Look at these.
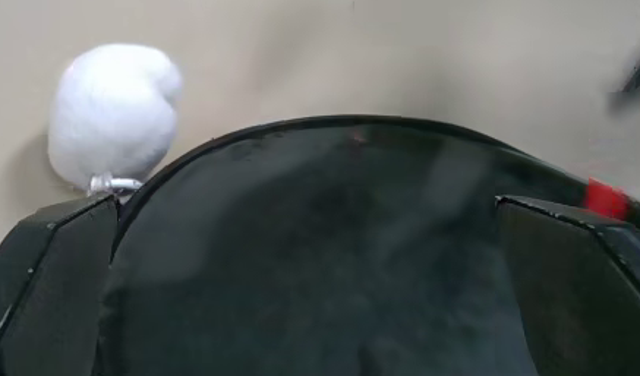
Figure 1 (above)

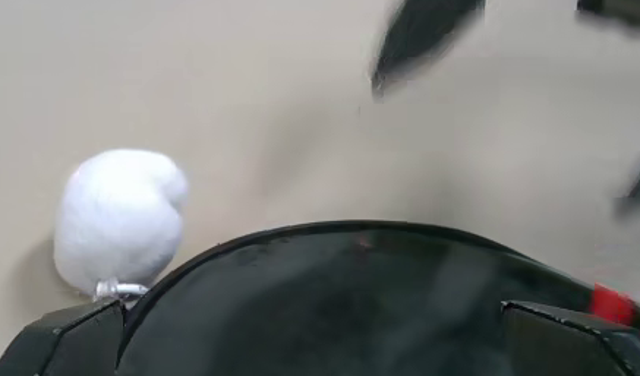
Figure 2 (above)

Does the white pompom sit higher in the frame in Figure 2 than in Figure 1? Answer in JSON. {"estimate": "no"}
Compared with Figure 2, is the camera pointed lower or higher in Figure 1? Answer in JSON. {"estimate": "lower"}
